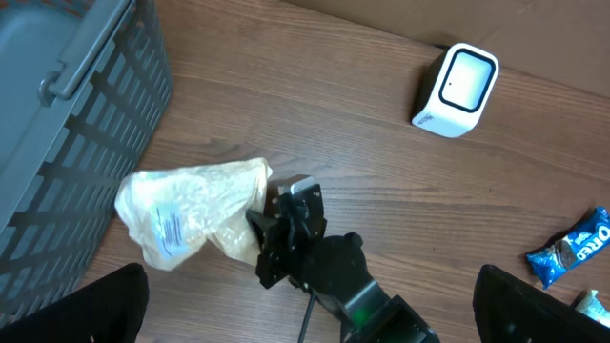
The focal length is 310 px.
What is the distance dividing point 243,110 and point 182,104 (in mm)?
90

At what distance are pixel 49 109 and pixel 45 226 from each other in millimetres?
110

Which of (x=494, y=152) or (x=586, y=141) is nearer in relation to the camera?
(x=494, y=152)

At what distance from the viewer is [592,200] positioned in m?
0.575

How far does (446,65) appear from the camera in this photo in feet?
1.518

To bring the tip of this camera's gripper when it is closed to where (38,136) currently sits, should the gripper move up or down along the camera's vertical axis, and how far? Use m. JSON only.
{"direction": "up", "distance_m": 0.055}

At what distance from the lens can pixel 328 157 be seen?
19.40 inches

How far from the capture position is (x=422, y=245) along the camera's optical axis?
0.502 m

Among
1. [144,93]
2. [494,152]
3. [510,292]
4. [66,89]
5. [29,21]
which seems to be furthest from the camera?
[494,152]

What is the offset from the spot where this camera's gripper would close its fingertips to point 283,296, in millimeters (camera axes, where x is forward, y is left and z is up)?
(357, 33, -148)

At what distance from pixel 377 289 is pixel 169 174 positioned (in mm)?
293

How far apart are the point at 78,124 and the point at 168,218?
0.619 ft

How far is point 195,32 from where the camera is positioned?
48.2cm

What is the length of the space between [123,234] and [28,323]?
1.370 ft

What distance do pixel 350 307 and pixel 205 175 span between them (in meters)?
0.257

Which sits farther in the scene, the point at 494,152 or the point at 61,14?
the point at 494,152

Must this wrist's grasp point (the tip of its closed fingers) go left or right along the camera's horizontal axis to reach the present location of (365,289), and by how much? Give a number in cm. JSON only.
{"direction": "right", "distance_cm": 5.2}

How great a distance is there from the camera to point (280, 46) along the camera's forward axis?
504 mm

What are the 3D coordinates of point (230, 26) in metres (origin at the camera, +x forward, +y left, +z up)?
(0.493, 0.123, 0.235)

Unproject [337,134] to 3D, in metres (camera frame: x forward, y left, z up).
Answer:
(0.501, -0.050, 0.061)

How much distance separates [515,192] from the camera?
0.547 m

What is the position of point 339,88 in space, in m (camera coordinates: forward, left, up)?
(0.513, -0.055, 0.140)

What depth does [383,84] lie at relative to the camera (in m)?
0.528

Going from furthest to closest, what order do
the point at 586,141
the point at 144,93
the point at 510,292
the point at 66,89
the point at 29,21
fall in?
the point at 586,141, the point at 29,21, the point at 144,93, the point at 66,89, the point at 510,292

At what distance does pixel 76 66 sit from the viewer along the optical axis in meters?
0.181

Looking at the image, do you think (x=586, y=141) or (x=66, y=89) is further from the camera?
(x=586, y=141)

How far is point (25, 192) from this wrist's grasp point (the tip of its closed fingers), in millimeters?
190
